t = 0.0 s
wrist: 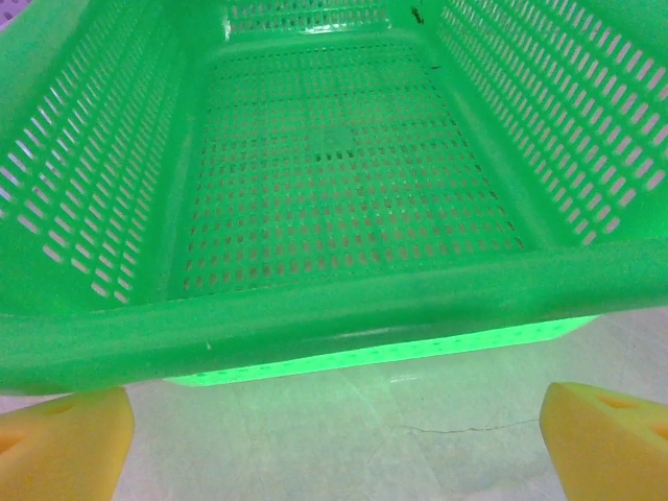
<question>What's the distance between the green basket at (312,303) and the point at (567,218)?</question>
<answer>0.163 m</answer>
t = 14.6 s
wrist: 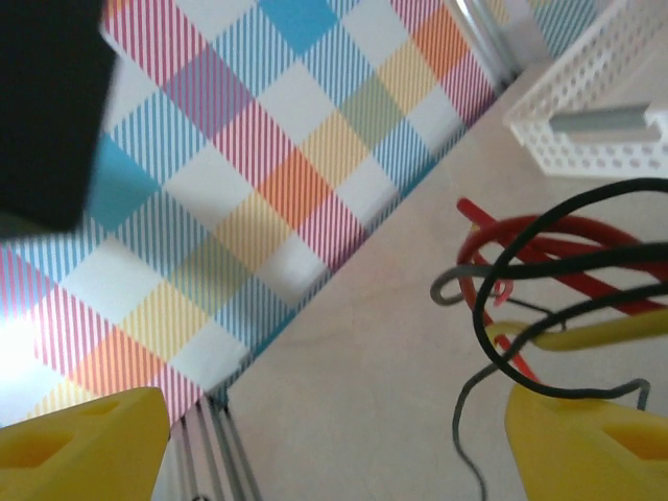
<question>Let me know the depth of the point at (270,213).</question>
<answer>0.599 m</answer>
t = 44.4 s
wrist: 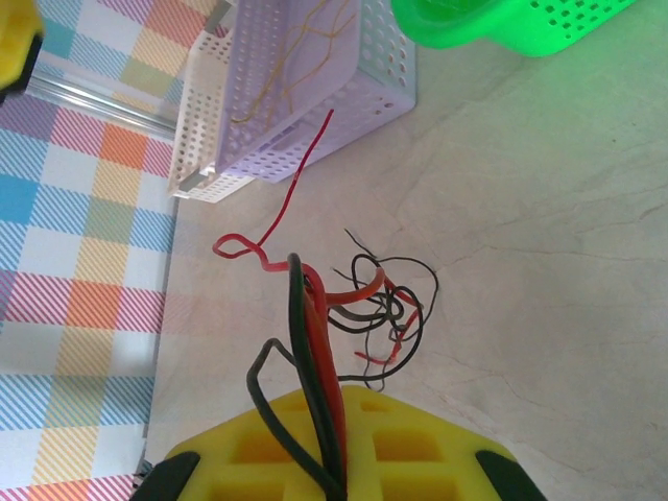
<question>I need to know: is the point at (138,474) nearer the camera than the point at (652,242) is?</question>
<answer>No</answer>
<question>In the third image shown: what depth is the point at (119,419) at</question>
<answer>0.769 m</answer>
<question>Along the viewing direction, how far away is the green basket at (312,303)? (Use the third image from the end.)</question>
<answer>0.076 m</answer>
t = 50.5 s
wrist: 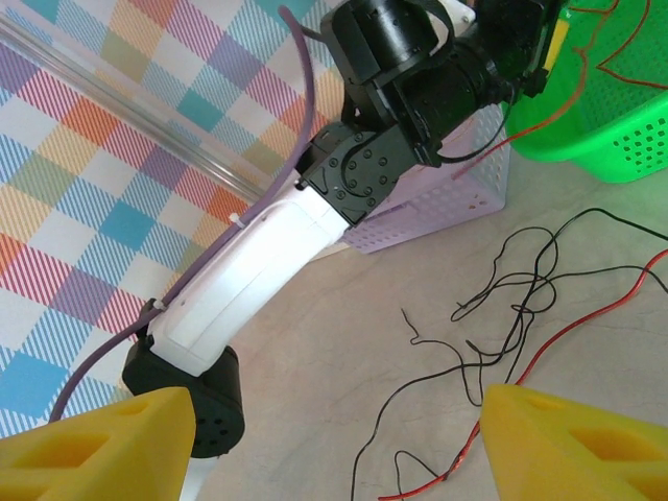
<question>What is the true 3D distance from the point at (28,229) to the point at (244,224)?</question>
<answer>0.665 m</answer>
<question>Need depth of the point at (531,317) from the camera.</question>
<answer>0.363 m</answer>
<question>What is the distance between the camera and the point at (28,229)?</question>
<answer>0.765 m</answer>
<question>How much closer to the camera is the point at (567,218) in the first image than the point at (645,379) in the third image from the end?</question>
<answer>0.054 m</answer>
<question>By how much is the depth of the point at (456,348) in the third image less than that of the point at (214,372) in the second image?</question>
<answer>0.318 m</answer>
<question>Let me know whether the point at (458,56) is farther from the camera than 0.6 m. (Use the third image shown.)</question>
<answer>No</answer>
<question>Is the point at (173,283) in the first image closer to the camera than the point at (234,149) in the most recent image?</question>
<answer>Yes</answer>
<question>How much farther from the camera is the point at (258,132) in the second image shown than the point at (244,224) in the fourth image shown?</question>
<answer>0.246 m</answer>
